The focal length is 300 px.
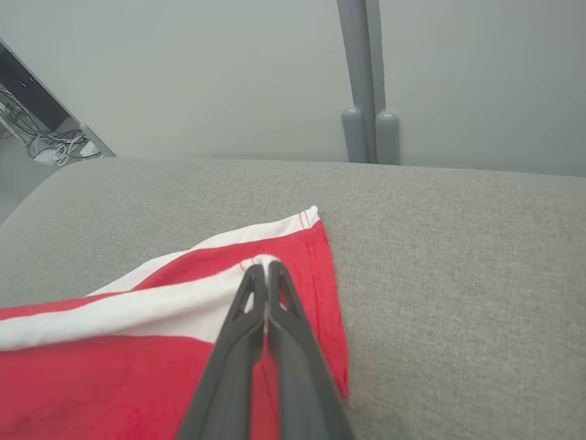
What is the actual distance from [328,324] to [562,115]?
0.459m

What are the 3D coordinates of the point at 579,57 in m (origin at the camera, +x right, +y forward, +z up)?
(0.323, 0.369, 0.184)

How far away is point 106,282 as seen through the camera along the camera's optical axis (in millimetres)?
279

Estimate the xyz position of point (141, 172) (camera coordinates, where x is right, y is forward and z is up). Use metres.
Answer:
(-0.219, 0.420, 0.070)

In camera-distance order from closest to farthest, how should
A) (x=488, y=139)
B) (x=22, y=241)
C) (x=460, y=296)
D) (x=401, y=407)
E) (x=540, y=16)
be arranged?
(x=401, y=407) → (x=460, y=296) → (x=540, y=16) → (x=22, y=241) → (x=488, y=139)

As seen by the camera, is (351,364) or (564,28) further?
(564,28)

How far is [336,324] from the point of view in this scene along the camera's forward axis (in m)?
0.195

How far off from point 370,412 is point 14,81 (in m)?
2.230

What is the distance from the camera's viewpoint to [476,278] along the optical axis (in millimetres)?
201

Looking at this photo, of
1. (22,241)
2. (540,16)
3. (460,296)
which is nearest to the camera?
(460,296)

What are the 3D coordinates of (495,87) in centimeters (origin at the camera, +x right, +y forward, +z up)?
(24.6, 39.9, 16.1)

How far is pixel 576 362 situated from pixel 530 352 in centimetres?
2.0

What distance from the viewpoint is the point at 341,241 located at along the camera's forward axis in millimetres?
245

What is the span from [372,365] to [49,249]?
402 mm

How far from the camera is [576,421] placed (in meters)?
0.142

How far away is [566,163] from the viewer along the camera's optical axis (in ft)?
1.630

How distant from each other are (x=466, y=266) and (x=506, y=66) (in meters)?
0.290

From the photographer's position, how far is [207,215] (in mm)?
308

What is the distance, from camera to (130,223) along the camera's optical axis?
335 millimetres

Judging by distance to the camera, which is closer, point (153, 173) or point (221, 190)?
point (221, 190)

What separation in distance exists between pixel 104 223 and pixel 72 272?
71 mm

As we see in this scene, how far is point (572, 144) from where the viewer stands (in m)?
0.472

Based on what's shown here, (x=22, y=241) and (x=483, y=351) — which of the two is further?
(x=22, y=241)
